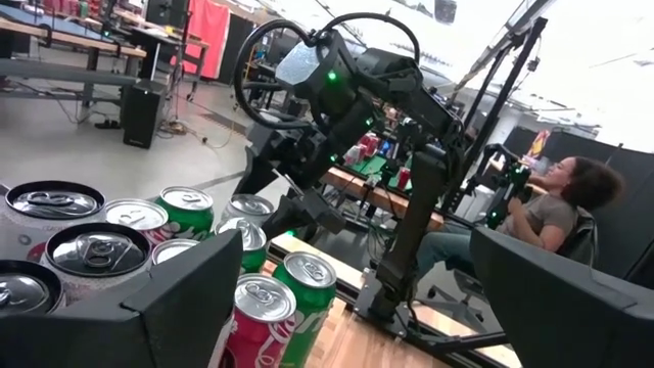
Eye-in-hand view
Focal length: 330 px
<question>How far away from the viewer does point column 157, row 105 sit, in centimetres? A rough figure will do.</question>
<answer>321 cm</answer>
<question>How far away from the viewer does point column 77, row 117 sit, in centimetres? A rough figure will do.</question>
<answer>330 cm</answer>
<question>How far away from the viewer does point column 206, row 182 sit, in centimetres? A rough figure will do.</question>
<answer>306 cm</answer>
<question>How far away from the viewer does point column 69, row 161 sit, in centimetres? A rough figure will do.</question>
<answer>252 cm</answer>
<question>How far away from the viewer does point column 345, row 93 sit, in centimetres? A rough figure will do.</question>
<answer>36 cm</answer>
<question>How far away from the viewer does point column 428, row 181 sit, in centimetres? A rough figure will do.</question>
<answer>60 cm</answer>
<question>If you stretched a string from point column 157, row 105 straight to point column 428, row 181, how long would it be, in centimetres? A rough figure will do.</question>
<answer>329 cm</answer>
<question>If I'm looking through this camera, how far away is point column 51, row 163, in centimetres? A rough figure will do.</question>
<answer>240 cm</answer>
